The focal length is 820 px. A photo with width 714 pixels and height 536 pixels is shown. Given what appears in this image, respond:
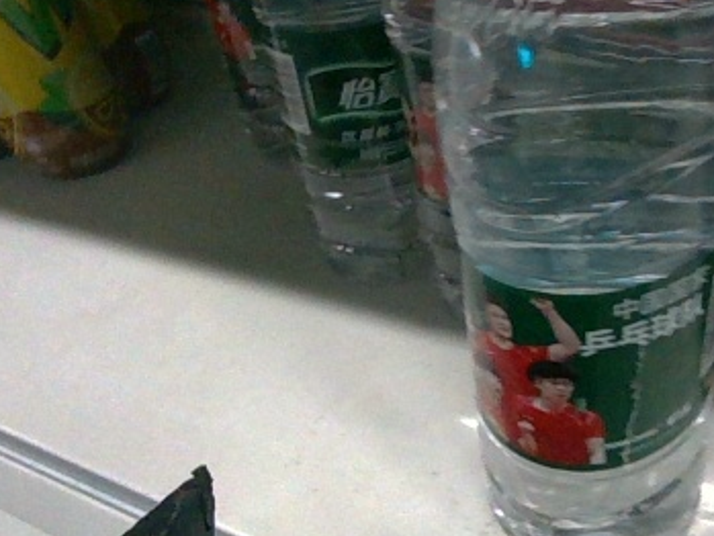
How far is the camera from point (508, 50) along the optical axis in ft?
0.467

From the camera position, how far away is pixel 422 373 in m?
0.308

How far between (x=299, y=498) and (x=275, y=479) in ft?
0.043

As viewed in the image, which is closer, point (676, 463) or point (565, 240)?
point (565, 240)

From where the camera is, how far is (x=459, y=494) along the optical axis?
0.261m

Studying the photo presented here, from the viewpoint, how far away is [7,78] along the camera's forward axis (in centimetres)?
44.0

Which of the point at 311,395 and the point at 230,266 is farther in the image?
the point at 230,266

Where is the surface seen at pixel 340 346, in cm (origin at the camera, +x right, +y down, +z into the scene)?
(-0.6, 3.2, 32.9)

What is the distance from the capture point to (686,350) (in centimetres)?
16.8

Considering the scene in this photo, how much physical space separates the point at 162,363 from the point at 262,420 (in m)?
0.060

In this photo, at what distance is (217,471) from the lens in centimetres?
29.0

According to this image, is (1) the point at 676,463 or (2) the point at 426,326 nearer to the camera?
(1) the point at 676,463

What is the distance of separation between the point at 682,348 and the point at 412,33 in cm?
13.2

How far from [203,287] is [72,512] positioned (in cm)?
11.3

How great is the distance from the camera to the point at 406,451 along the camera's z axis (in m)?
0.280

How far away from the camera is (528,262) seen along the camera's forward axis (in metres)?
0.153

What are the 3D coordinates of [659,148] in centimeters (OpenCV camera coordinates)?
(5.4, -2.1, 14.0)
